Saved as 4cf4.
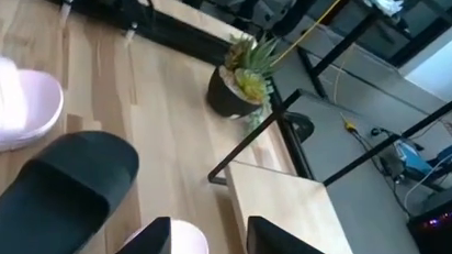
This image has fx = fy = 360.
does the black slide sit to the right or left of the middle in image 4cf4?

Left

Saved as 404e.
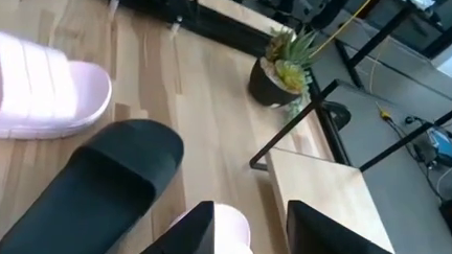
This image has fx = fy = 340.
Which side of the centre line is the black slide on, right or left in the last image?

Left

